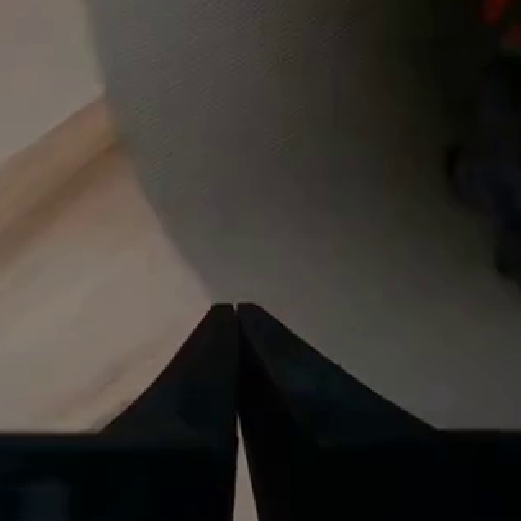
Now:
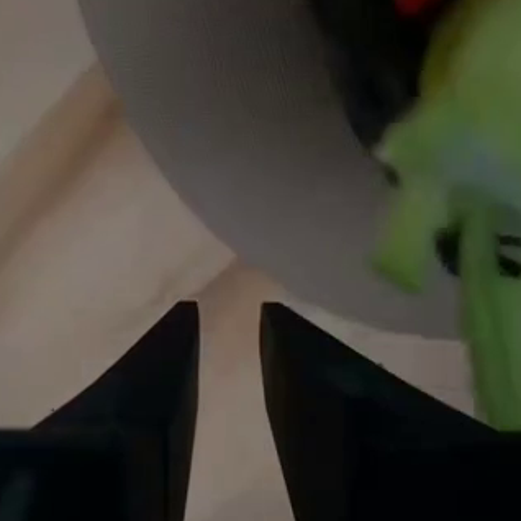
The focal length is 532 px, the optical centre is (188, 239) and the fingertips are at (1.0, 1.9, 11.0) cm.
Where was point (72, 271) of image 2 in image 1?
[8, 339]
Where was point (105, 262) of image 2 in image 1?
[47, 336]
